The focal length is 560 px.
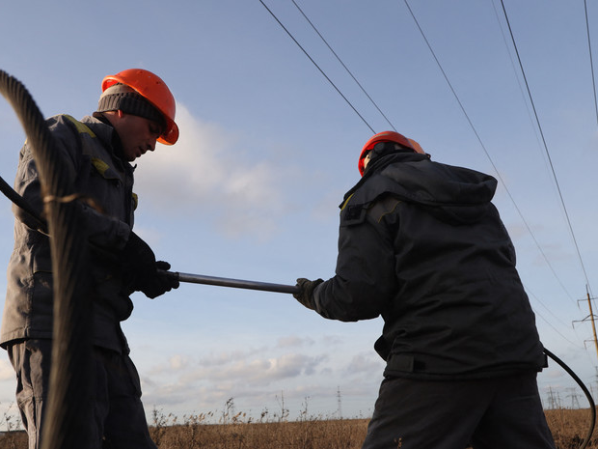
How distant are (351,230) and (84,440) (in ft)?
6.35

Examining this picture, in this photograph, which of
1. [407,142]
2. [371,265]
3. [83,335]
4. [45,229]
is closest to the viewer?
[83,335]

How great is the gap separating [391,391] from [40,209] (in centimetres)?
172

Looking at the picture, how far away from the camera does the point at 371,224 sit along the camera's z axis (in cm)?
271

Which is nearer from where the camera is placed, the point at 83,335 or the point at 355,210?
the point at 83,335

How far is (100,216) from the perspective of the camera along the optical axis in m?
2.47

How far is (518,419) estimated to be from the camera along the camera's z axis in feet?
8.37

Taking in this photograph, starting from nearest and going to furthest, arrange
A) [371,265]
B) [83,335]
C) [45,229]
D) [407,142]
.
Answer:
[83,335] → [45,229] → [371,265] → [407,142]

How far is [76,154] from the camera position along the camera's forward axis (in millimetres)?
2559

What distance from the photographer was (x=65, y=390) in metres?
0.90

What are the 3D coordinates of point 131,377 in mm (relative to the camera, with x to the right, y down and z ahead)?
(-801, 730, 2677)

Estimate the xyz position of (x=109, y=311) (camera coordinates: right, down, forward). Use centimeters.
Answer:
(-86, 40, 255)

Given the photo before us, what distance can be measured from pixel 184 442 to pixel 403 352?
170 inches

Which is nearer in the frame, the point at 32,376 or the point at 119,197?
the point at 32,376

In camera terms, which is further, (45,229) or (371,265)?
(371,265)

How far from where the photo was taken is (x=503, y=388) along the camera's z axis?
2554 mm

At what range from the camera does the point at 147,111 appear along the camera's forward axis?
3.13m

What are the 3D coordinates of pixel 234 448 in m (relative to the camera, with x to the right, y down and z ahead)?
(-0.68, 2.37, 5.94)

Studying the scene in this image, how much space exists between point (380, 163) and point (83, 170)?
148 cm

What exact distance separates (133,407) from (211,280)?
0.94 m

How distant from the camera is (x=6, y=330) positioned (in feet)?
7.56

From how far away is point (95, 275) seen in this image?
2.50 metres

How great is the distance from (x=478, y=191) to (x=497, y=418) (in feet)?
3.46
